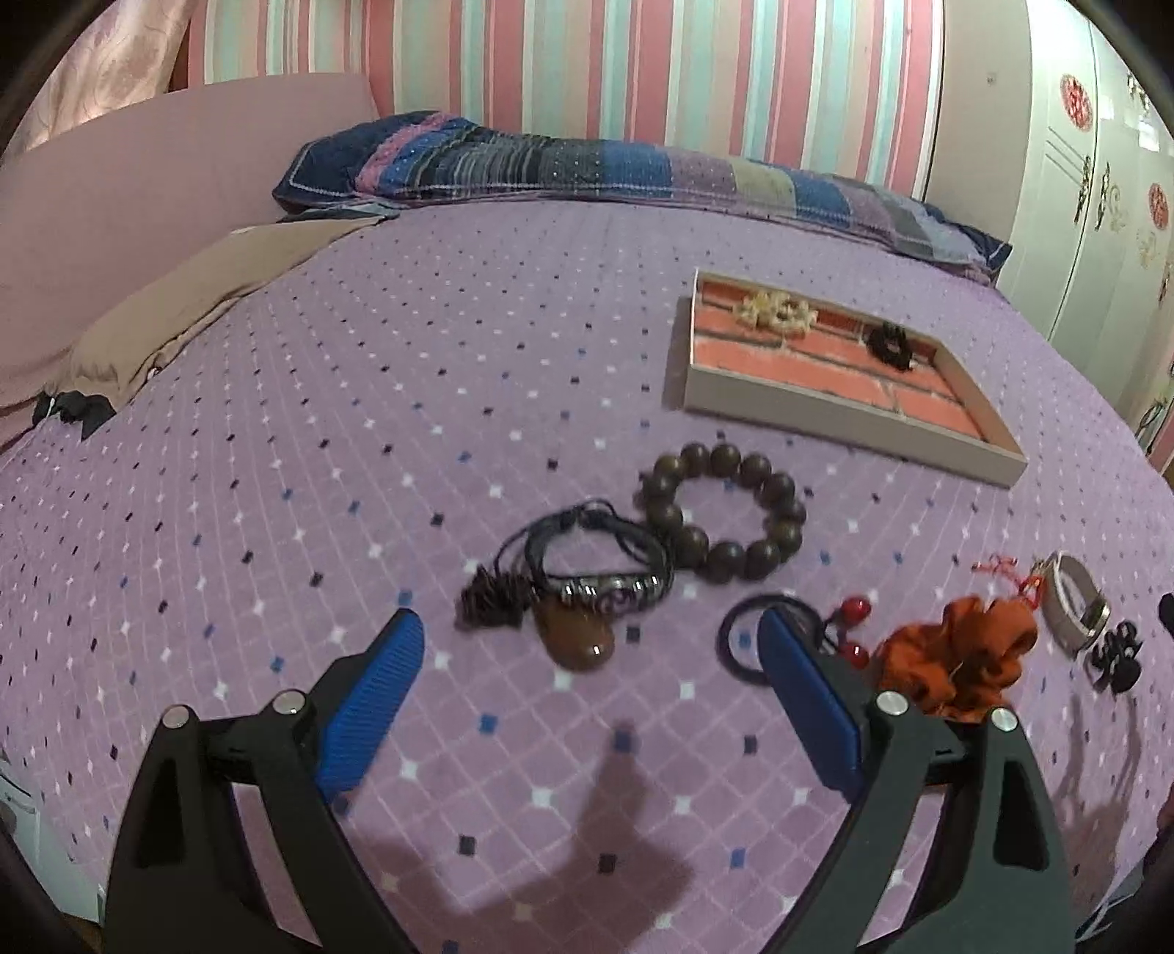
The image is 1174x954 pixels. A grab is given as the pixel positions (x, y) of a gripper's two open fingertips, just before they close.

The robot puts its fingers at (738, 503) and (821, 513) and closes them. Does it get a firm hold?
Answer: Yes

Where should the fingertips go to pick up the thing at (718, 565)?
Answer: [[633, 477], [745, 588]]

